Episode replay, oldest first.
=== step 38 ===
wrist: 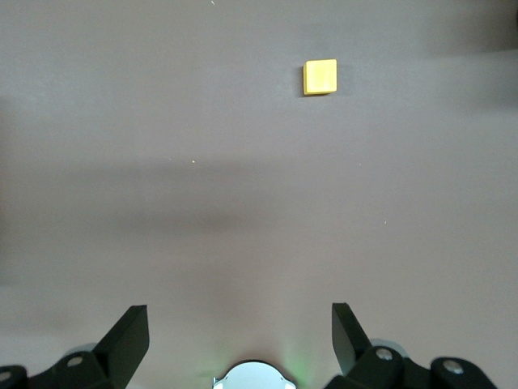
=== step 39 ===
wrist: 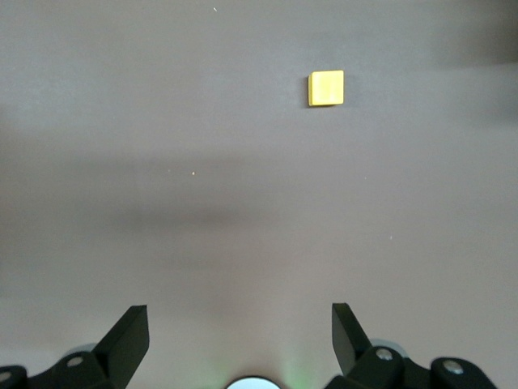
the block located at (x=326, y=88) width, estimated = 55 millimetres
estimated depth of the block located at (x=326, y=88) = 489 millimetres
